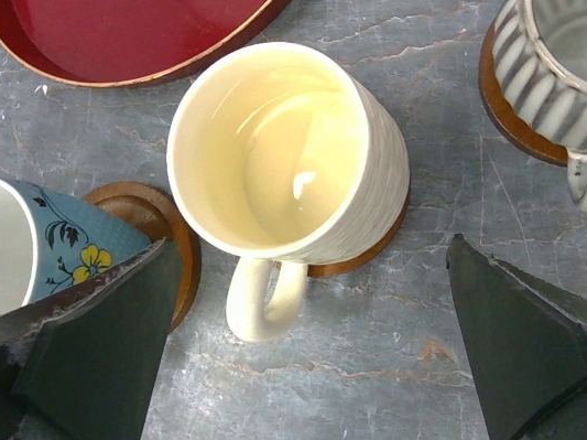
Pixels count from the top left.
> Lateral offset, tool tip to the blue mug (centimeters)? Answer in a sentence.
Relative to the jaws, the side-to-side position of the blue mug is 16.3 centimetres to the left.
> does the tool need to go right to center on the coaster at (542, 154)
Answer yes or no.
yes
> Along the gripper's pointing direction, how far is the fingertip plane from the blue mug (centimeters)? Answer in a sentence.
Ignoring sideways offset, the blue mug is ahead of the fingertips along the gripper's pointing direction by 5.9 centimetres.
